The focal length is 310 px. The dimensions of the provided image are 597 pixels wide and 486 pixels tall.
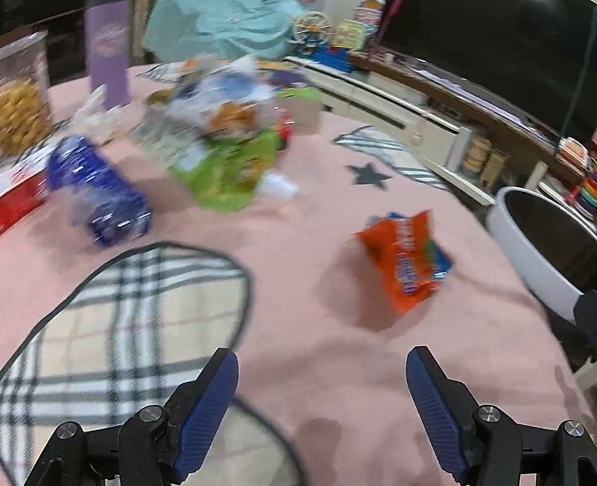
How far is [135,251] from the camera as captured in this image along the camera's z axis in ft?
0.62

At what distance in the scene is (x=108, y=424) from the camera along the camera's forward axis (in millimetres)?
109

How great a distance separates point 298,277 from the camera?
7.63 inches

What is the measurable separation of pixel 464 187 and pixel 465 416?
1382 mm

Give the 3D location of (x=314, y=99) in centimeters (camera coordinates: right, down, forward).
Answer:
(1.6, -16.8, 34.3)

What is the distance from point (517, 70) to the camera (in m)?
0.97

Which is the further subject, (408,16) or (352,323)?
(408,16)

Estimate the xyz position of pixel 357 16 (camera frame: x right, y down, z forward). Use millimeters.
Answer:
(336, -1425, 1569)

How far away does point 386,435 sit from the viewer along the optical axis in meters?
0.13

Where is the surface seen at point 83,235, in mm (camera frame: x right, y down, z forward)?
(-157, -9, 191)

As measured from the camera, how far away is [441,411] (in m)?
0.07

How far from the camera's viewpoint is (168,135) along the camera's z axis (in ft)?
0.75

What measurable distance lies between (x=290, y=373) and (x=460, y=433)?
0.321 ft

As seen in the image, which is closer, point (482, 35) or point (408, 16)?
point (482, 35)

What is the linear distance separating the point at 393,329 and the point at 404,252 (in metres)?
0.05

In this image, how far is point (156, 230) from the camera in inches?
8.08

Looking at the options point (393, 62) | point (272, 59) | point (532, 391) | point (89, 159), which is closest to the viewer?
point (532, 391)

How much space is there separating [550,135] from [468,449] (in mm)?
1498

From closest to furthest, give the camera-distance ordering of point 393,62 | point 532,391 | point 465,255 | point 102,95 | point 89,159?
point 532,391 < point 89,159 < point 465,255 < point 102,95 < point 393,62

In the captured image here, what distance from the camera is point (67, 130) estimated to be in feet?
1.04

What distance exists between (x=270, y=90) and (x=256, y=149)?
4.5 centimetres

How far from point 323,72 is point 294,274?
168.2 cm
